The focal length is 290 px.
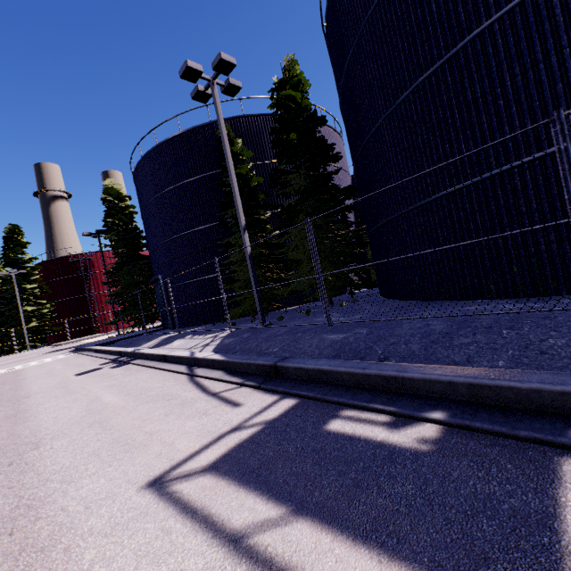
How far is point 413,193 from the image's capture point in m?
8.66

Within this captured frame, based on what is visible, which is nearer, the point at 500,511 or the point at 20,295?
the point at 500,511

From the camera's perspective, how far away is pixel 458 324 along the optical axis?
5.44 metres

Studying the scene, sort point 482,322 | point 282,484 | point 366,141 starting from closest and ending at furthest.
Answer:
1. point 282,484
2. point 482,322
3. point 366,141

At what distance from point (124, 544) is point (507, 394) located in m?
3.22

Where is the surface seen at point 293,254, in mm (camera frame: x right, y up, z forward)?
(375, 1520, 14102)

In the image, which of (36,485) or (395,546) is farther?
(36,485)

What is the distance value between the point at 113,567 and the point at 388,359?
4.24 m

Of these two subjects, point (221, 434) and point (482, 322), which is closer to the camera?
point (221, 434)

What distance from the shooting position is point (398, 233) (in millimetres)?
9758

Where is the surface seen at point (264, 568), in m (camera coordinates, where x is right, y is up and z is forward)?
(-0.12, -1.57, 1.59)

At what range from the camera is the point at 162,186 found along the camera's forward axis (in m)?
19.0

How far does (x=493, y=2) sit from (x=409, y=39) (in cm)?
211

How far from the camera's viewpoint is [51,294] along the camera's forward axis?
41.9 meters

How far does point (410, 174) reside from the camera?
8617 mm

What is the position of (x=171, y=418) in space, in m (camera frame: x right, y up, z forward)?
(-1.61, -1.89, 4.05)

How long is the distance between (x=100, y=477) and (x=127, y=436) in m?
0.90

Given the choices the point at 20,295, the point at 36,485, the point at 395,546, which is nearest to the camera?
the point at 395,546

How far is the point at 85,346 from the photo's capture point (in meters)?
19.0

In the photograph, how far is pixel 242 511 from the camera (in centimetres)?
204

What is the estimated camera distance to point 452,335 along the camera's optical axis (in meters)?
5.13

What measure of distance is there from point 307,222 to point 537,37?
5905mm

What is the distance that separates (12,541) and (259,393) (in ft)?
8.97
